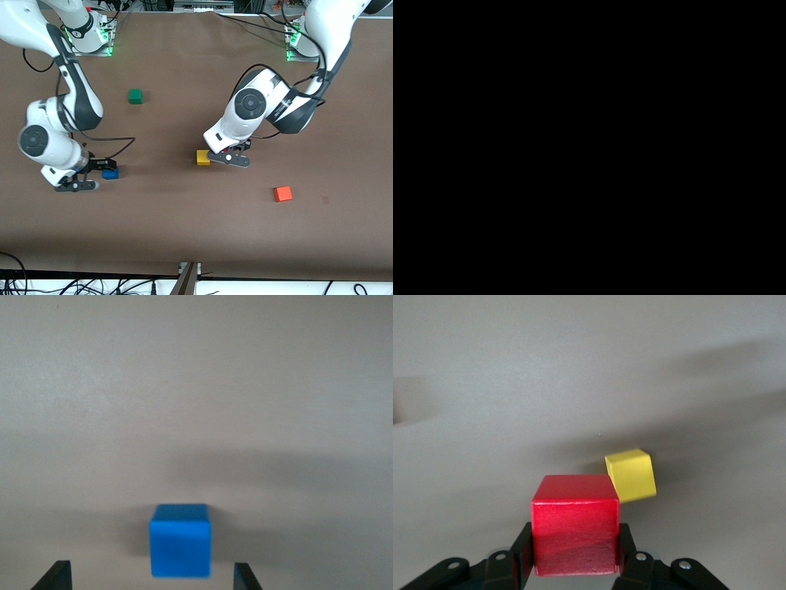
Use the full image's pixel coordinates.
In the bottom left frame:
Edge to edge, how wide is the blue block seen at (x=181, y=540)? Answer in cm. 5.0 cm
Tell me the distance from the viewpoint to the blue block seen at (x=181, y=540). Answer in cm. 22.2 cm
